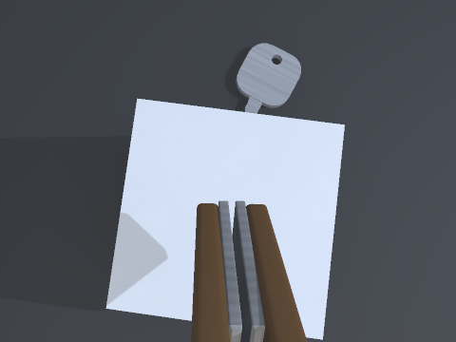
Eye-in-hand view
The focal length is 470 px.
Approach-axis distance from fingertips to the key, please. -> 93 mm
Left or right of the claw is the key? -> right
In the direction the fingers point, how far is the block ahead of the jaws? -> 26 mm
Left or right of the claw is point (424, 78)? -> right
